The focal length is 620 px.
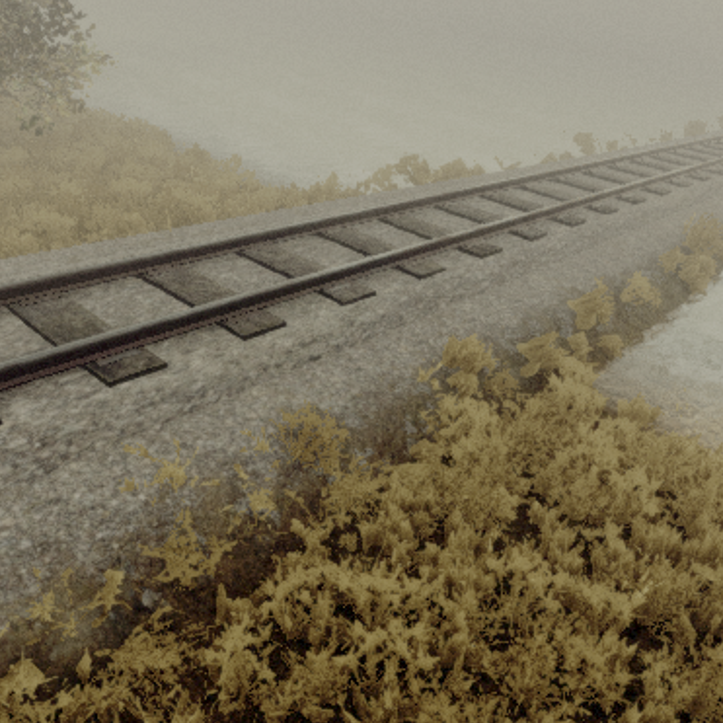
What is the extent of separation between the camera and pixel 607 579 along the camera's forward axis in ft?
14.1

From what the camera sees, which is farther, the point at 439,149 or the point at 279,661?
the point at 439,149

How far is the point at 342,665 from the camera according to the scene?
3.60 m

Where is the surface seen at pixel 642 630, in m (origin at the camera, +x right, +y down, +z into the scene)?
(2.13, 2.04, 4.40)

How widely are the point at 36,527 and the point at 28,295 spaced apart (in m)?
3.33

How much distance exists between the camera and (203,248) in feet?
26.7

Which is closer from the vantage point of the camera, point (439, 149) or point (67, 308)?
point (67, 308)

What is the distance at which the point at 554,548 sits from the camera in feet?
15.7

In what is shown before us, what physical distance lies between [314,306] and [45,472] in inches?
135

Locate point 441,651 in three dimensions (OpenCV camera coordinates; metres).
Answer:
(0.54, 1.94, 3.98)

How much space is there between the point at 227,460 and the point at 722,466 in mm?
4693

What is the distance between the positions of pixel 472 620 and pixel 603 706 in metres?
1.00

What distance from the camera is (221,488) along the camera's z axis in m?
4.87

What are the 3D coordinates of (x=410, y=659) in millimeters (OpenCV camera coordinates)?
(302, 1818, 3639)

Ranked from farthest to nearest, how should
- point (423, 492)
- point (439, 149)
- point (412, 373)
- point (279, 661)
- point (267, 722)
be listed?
point (439, 149) → point (412, 373) → point (423, 492) → point (279, 661) → point (267, 722)

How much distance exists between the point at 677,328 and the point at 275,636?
8114 millimetres

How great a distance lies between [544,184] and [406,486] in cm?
1035

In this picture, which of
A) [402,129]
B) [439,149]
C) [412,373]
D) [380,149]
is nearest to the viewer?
[412,373]

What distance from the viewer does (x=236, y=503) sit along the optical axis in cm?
483

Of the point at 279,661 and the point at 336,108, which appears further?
the point at 336,108
